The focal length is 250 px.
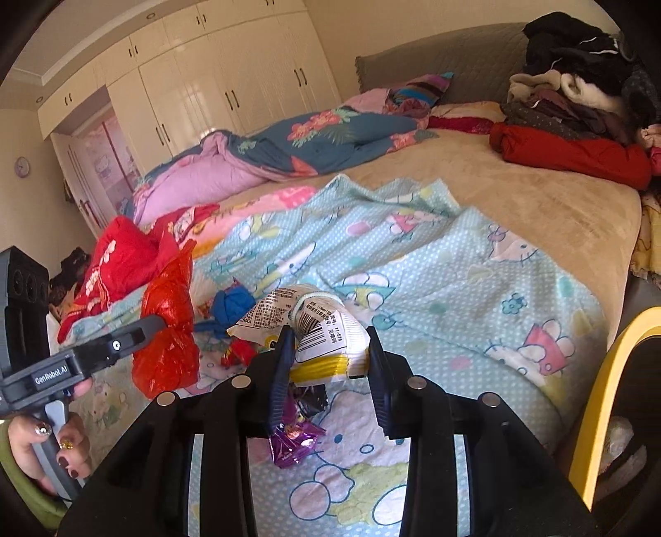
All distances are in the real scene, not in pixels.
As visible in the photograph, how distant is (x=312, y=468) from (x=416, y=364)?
4.71 inches

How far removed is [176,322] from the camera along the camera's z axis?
14.8 cm

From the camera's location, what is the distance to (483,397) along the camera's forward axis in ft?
0.211

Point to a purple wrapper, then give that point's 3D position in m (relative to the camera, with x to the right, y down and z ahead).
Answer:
(290, 440), at (-0.027, 0.119, 0.149)

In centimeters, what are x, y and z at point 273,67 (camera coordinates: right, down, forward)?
(-60.0, -221.9, 204.5)

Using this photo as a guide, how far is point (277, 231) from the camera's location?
423 mm

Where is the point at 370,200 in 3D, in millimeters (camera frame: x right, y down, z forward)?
(76, -131, 450)

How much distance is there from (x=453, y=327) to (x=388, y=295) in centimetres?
8.8

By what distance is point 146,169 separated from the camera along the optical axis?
1.960 m

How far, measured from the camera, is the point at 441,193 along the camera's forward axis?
363 mm

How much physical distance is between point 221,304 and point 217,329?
1.28 inches

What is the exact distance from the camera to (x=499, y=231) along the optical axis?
26.3 centimetres

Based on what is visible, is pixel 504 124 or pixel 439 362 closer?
pixel 439 362

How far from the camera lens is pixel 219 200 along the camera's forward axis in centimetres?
105.5

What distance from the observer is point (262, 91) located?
7.033 feet

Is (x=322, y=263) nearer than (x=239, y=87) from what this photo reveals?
Yes

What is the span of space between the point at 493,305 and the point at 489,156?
23.38 inches

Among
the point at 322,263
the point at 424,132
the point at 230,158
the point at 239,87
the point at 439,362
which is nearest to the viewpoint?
the point at 439,362
